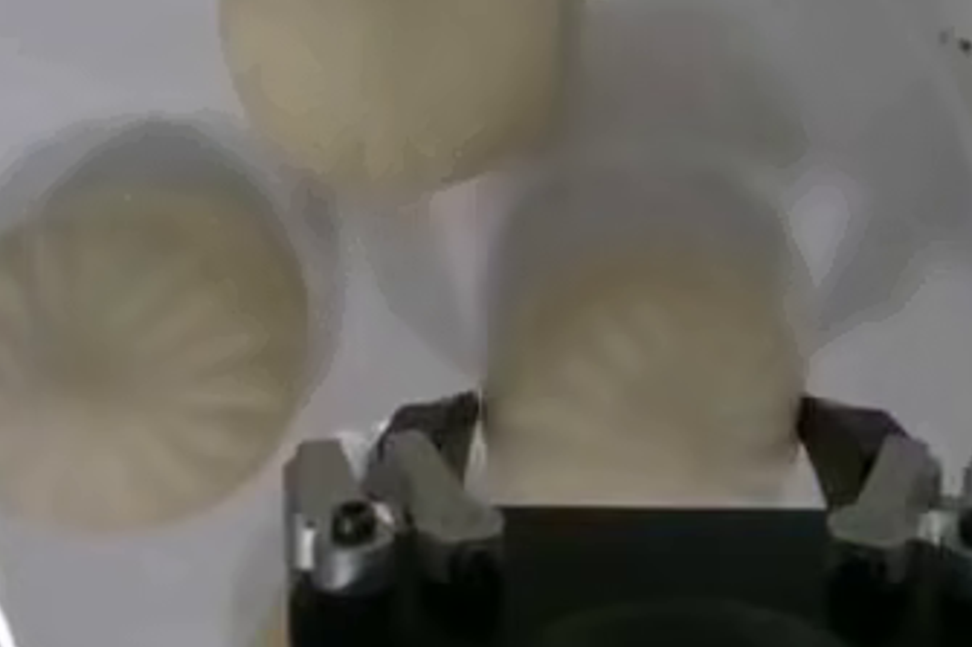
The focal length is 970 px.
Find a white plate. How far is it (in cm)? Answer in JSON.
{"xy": [15, 27], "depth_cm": 22.1}
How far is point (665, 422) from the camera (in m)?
0.22
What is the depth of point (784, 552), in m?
0.15
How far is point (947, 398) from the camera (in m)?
0.24
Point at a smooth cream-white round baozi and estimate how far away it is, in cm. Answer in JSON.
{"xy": [120, 358], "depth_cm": 20.0}
